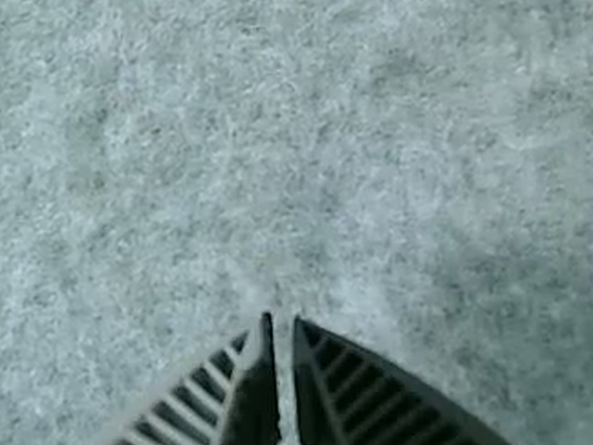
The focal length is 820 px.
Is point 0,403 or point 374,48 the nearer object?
point 374,48

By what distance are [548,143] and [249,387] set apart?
0.287 ft

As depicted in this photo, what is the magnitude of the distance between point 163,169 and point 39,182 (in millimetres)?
45

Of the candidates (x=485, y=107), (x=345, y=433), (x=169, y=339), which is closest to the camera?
(x=345, y=433)

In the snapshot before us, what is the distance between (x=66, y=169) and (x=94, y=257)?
31 mm

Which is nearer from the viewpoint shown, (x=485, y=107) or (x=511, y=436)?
(x=511, y=436)

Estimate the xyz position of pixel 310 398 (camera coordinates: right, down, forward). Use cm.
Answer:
(0.2, 2.5, 11.7)

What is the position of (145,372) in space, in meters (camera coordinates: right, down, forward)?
(-0.036, 0.036, 0.201)

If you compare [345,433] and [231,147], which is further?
[231,147]

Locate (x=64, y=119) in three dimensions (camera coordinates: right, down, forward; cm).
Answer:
(-6.6, -2.9, 24.3)

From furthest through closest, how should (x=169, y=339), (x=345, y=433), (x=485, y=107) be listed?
(x=169, y=339), (x=485, y=107), (x=345, y=433)

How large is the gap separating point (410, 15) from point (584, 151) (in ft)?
0.182

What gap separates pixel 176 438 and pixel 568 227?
0.092 m

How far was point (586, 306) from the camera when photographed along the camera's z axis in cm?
15.2

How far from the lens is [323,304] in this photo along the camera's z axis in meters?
0.181

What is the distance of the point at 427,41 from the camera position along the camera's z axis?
0.616 feet

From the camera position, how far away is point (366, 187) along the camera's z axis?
0.184 meters

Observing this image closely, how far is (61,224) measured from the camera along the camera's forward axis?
0.756 feet

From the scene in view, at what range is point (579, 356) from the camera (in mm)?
150

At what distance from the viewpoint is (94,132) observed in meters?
0.235

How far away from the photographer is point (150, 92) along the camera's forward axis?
0.748ft

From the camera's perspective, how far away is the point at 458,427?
98mm
